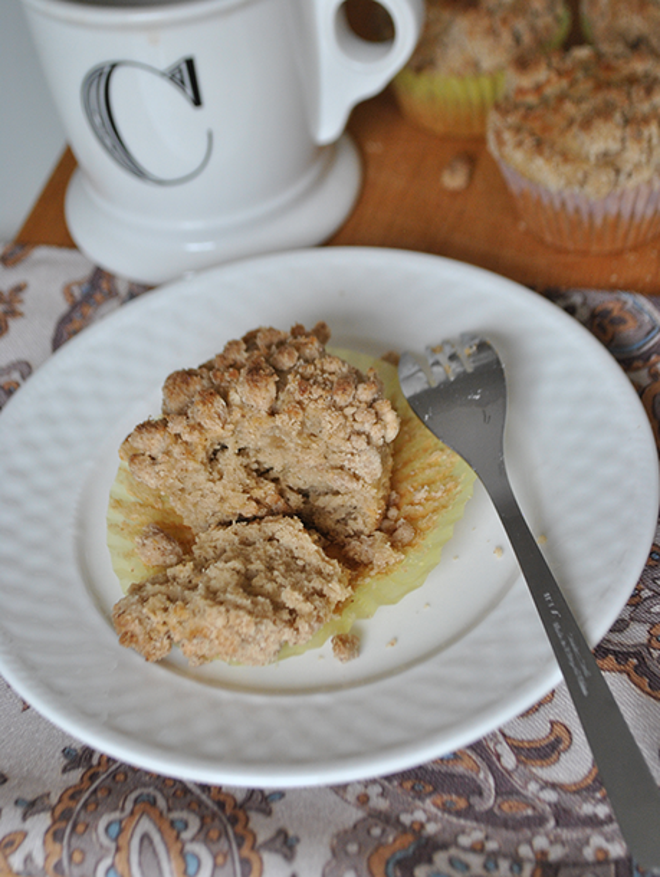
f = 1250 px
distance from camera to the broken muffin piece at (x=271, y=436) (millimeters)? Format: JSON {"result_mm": 377}
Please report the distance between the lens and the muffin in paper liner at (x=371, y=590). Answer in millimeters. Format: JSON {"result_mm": 364}
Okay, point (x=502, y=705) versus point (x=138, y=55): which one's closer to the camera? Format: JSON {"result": "point (x=502, y=705)"}
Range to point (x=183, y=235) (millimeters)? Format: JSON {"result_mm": 466}
